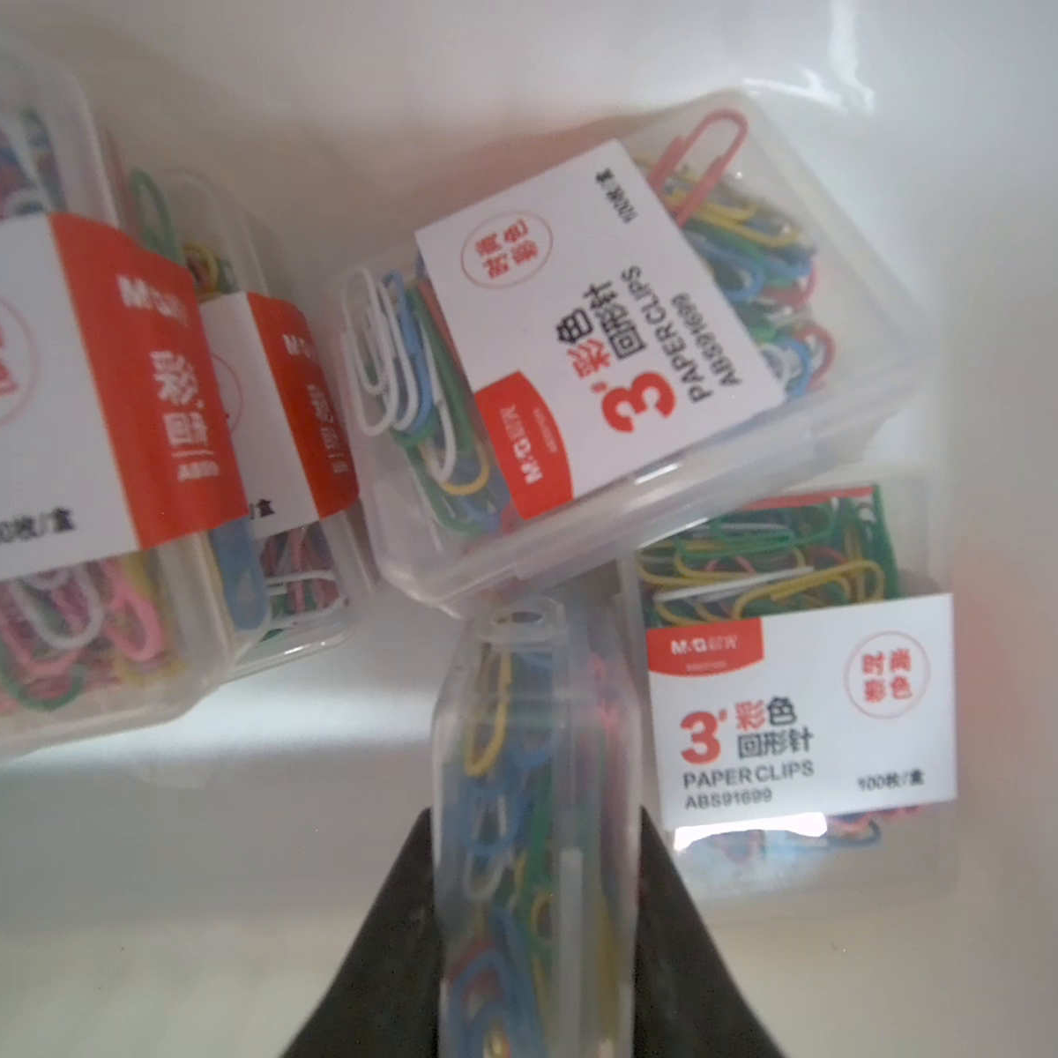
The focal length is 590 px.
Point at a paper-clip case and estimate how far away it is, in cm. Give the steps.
Location: (495, 843)
Edges: (433, 824), (637, 824)
Apparent span = 637 - 433 = 204 px
Physical span ≈ 2.4 cm
Distance = focal length · physical span / apparent span = 590 · 2.4 / 204 = 6.9 cm
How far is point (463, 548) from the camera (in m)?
0.07
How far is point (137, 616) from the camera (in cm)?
6.6
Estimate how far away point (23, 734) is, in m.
0.07
